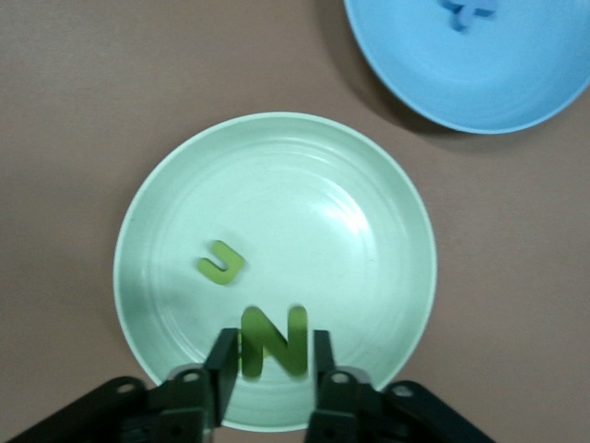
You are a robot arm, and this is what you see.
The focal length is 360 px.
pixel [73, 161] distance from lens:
21.8 cm
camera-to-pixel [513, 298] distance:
27.7 cm
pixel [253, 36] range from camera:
23.0 cm
